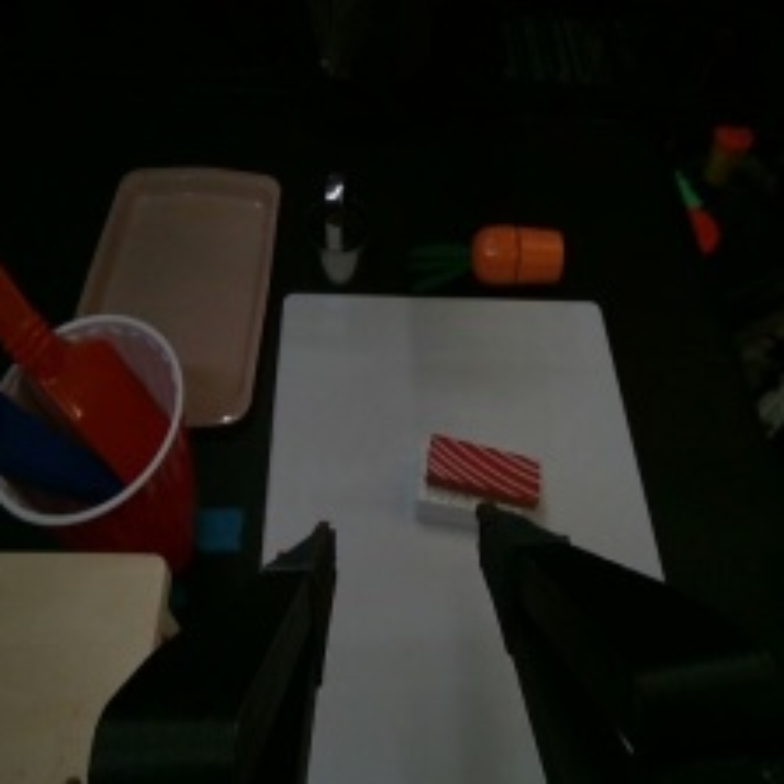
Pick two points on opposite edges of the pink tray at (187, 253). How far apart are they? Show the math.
True size ≈ 13.6 cm
Opposite edges: (89, 281), (262, 304)
Apparent size = √((262 − 89)² + (304 − 281)²) = 175 px
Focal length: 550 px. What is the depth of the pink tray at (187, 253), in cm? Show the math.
Depth = focal length × true size / apparent size = 550 × 13.6 / 175 = 42.7 cm
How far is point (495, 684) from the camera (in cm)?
32.1
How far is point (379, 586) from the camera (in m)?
0.343
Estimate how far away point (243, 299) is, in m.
0.433
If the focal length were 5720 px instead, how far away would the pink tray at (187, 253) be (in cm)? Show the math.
Depth = focal length × true size / apparent size = 5720 × 13.6 / 175 = 444.5 cm
